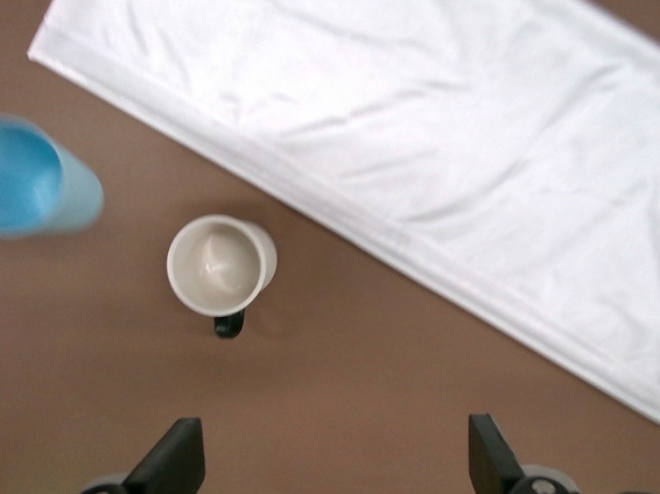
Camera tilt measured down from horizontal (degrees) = 85
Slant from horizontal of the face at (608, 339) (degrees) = 1
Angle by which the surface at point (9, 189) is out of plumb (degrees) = 27
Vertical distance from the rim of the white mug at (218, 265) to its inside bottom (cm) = 7.6
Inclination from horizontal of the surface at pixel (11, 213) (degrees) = 68
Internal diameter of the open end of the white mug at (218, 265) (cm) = 8.9
